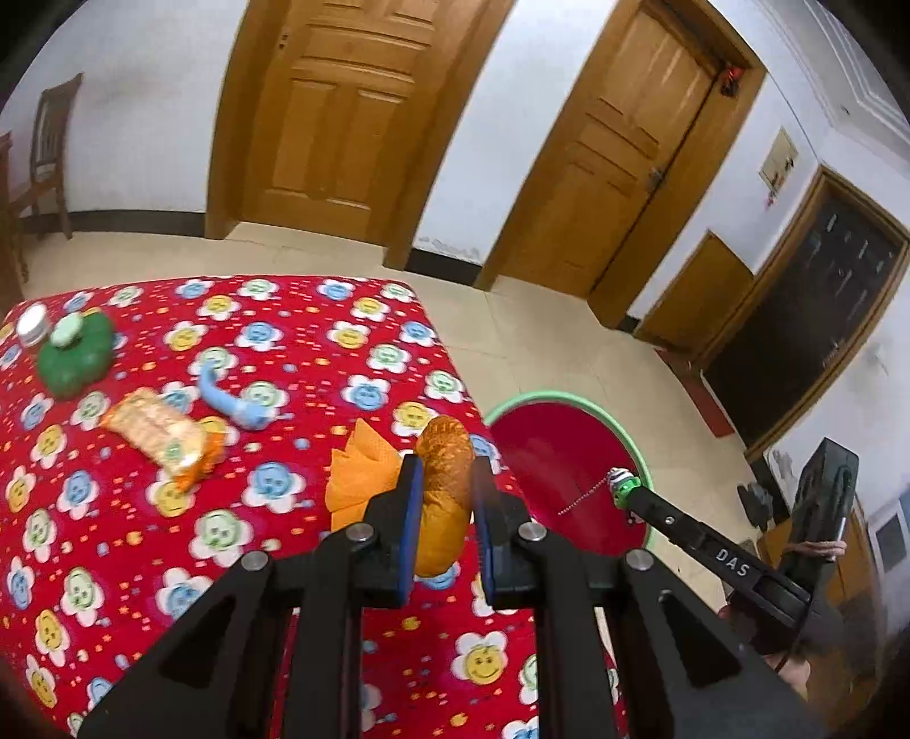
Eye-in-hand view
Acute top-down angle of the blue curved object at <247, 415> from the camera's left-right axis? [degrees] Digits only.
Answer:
21
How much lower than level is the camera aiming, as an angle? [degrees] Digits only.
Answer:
40
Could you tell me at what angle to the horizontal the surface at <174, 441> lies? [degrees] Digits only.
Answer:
3
